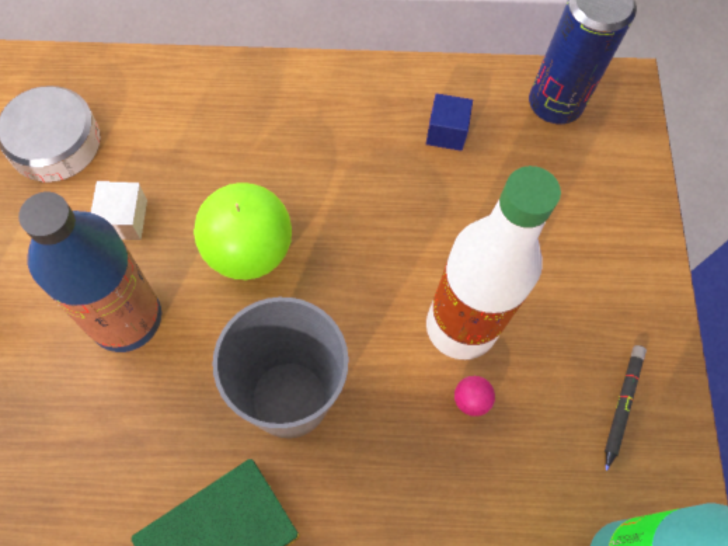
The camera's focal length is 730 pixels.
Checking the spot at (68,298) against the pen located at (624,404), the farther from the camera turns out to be the pen located at (624,404).
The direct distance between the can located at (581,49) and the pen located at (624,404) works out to 28.7 cm.
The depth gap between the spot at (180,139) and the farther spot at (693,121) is 106.9 cm.
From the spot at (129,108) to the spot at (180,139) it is 6.1 cm.
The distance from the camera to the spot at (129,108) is 68.7 cm.
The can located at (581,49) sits 60.2 cm from the camera.
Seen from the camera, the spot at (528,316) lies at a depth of 62.4 cm.
